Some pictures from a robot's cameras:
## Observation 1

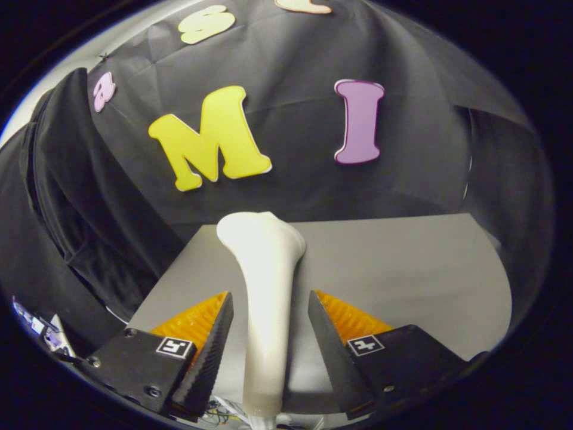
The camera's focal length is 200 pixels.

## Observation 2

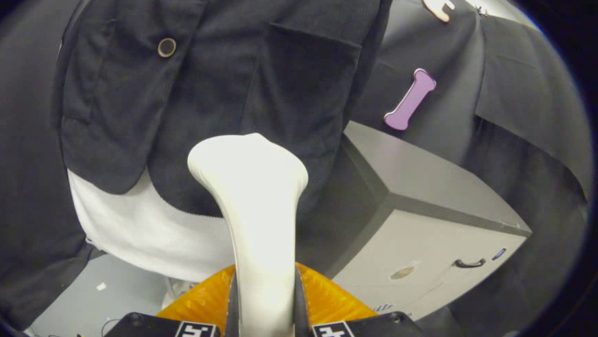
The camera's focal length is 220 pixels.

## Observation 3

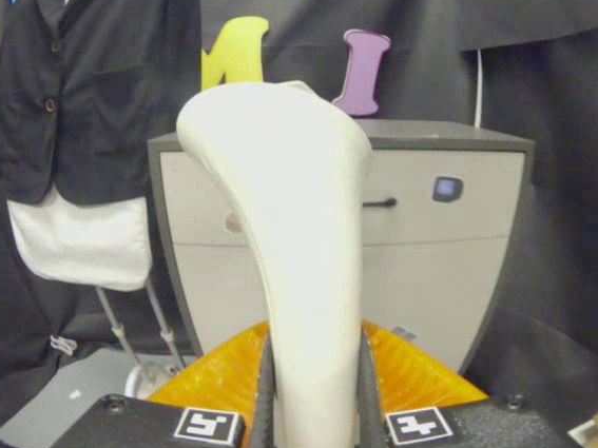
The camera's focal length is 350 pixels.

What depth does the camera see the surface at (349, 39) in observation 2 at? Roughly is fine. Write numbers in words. eighteen centimetres
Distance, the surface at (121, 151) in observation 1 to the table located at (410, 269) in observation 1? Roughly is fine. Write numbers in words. eighty-two centimetres
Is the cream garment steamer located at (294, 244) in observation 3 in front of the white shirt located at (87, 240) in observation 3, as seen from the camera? yes
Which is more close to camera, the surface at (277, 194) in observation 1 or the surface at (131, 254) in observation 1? the surface at (131, 254) in observation 1
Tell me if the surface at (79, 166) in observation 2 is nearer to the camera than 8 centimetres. no
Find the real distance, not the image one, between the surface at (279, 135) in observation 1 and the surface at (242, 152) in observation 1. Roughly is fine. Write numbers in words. eleven centimetres
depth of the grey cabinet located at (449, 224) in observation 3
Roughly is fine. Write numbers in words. forty-six centimetres
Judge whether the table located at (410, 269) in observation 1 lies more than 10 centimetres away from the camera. yes
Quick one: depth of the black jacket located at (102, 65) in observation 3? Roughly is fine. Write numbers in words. forty-two centimetres
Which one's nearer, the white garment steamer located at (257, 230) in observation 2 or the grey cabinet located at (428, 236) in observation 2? the white garment steamer
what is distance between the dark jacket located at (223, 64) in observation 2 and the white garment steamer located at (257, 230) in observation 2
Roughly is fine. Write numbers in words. sixteen centimetres
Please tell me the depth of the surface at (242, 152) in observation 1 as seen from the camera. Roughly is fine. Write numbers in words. forty-eight centimetres
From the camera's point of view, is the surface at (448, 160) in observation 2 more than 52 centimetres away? yes
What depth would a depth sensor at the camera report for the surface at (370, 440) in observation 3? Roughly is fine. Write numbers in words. seven centimetres
